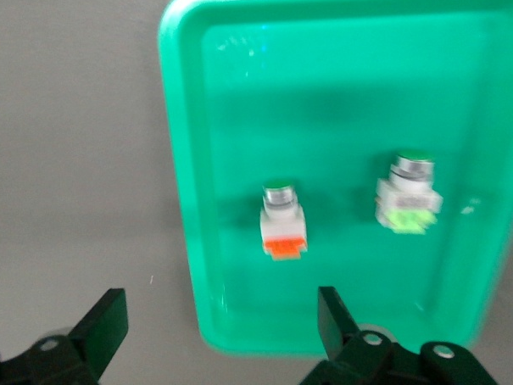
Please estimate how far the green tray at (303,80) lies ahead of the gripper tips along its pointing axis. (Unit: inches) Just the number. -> 4
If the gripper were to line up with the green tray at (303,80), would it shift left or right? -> right
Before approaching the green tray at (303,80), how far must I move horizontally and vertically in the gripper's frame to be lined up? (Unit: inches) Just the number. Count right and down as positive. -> 2, -5
